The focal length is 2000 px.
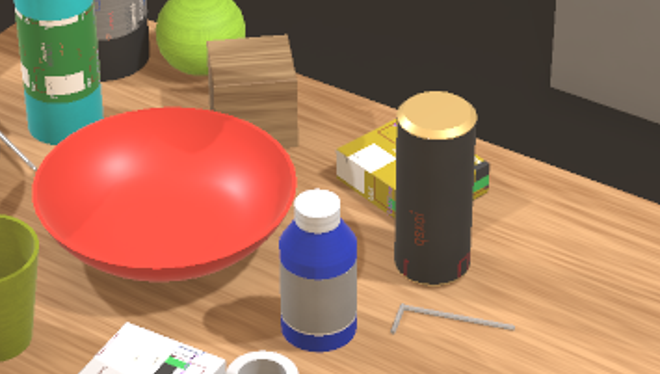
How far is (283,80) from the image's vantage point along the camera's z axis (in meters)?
1.500

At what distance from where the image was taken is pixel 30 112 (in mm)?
1537

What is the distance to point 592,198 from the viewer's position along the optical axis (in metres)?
1.488

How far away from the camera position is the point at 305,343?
1.352 meters

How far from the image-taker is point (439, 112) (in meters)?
1.344

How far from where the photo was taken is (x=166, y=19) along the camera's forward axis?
158.4 centimetres

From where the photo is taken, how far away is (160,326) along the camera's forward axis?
1375 mm
